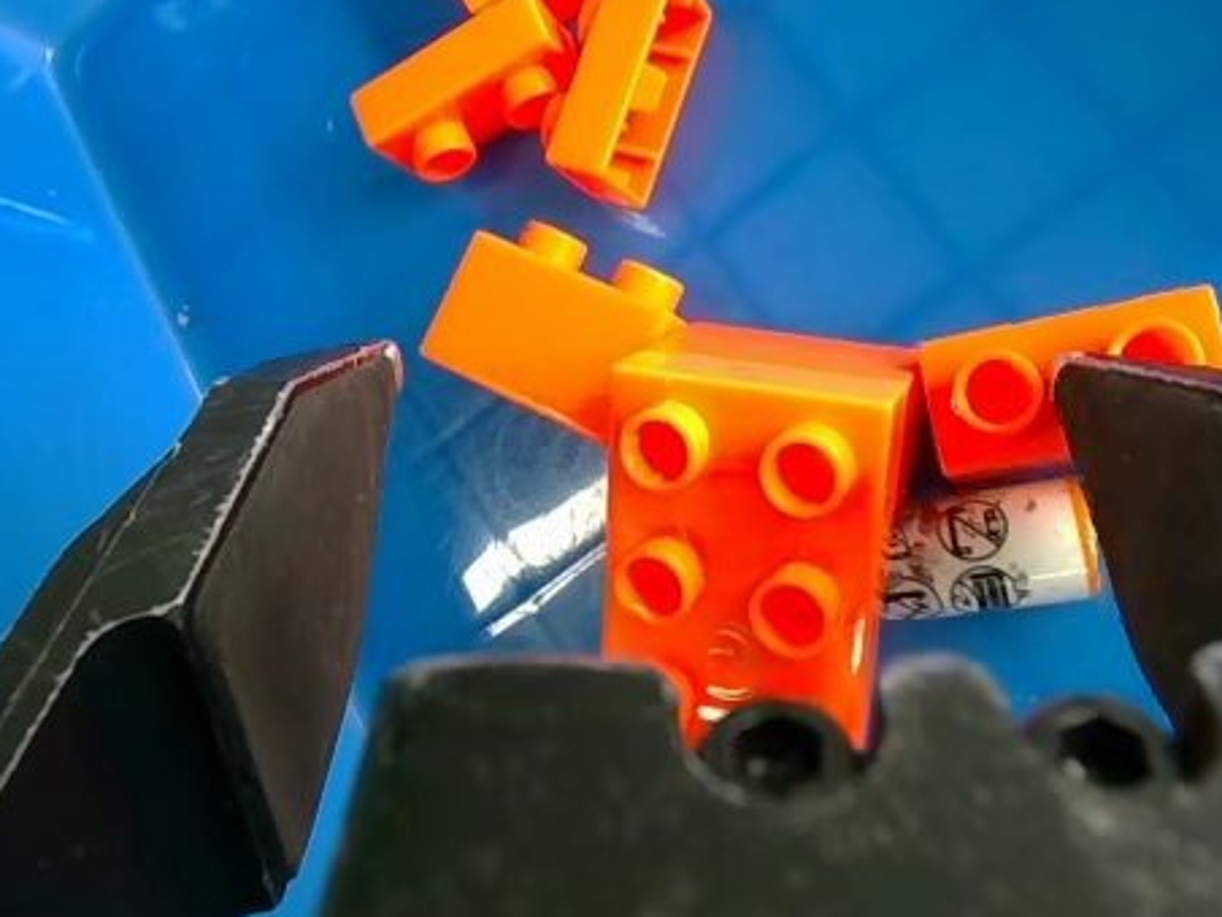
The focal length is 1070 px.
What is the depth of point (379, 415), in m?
0.10
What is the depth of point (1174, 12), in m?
0.14
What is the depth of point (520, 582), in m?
0.15
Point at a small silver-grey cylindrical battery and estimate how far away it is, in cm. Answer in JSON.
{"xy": [998, 547], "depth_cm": 11.9}
